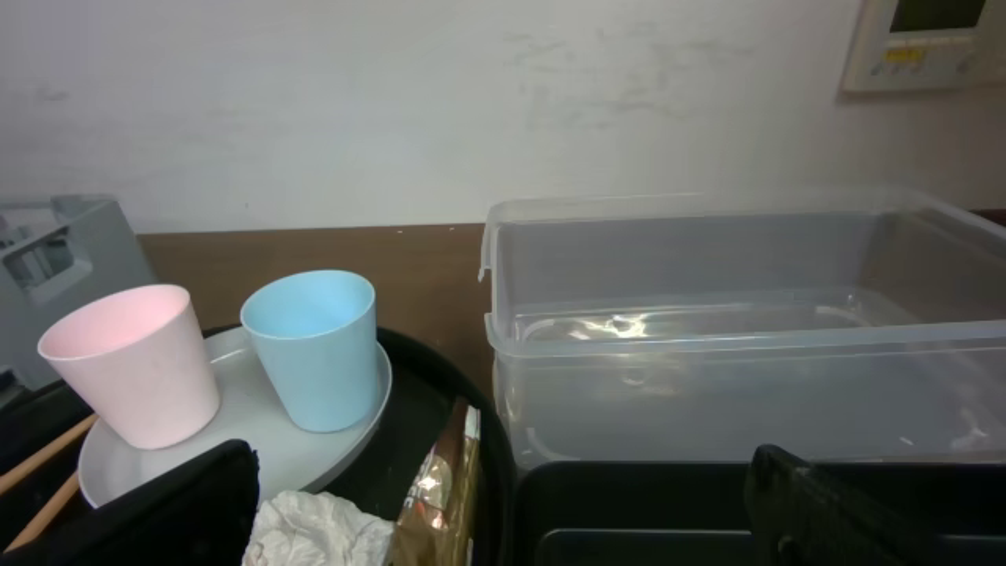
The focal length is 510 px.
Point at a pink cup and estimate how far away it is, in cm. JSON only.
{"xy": [123, 351], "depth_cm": 27.4}
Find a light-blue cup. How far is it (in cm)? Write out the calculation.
Location: (299, 315)
Edges: (293, 275), (361, 417)
Size in the image = √((361 - 293)² + (417 - 275)²) = 157 px
Actual size ≈ 10.1 cm
Distance from the camera = focal length · actual size / size in the image = 510 · 10.1 / 157 = 32.8 cm
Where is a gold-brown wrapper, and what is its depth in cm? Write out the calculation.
Location: (431, 535)
Edges: (413, 481), (475, 490)
Size in the image = √((475 - 413)² + (490 - 481)²) = 63 px
Actual size ≈ 3.3 cm
Distance from the camera = focal length · actual size / size in the image = 510 · 3.3 / 63 = 26.7 cm
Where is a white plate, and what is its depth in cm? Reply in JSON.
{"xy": [302, 456], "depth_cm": 31.3}
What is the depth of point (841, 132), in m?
0.559
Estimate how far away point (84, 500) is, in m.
0.294
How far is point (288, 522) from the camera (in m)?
0.225
